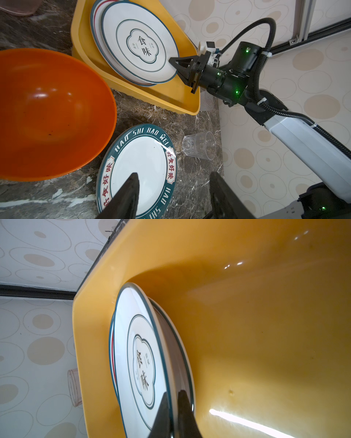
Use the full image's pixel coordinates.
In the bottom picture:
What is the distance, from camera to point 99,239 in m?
0.30

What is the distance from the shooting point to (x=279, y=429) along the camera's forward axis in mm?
90

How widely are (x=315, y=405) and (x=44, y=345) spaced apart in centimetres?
74.1

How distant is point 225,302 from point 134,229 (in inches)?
3.30

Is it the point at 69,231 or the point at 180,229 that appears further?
the point at 69,231

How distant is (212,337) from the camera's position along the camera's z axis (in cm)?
11.9

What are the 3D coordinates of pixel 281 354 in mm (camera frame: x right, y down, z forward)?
(74, 17, 86)

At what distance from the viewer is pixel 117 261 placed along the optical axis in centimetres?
10.4

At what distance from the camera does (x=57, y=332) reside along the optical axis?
1.722 ft

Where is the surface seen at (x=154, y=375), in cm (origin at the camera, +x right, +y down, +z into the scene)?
(-2.2, 4.8, 13.0)

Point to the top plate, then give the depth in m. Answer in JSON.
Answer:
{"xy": [140, 355], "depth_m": 0.152}

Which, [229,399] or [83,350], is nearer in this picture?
[229,399]

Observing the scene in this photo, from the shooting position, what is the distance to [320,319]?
0.07 metres

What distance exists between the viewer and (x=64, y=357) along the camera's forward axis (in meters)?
0.53

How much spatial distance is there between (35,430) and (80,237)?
645mm

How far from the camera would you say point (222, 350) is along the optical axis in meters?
0.11

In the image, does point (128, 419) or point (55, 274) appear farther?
point (55, 274)

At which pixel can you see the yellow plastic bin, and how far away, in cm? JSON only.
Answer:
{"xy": [247, 332], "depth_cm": 9.9}

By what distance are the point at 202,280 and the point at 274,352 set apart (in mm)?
80

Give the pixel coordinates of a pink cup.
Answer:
(74, 388)
